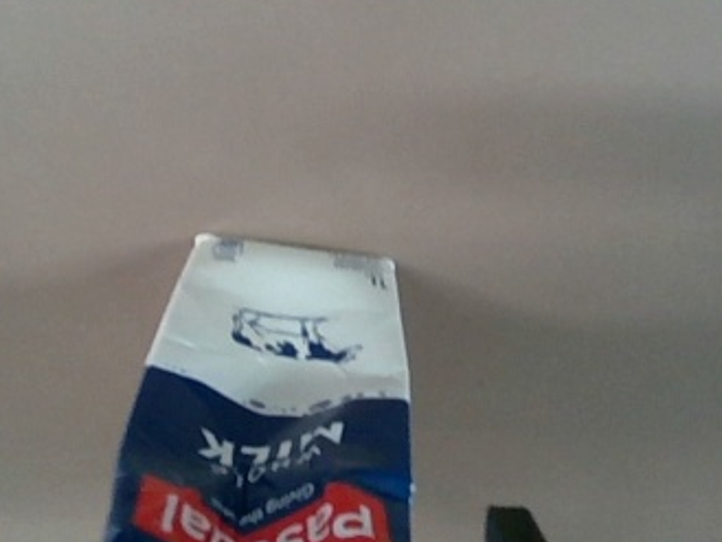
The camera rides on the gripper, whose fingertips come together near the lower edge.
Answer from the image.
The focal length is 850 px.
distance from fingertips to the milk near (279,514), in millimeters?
~10 mm
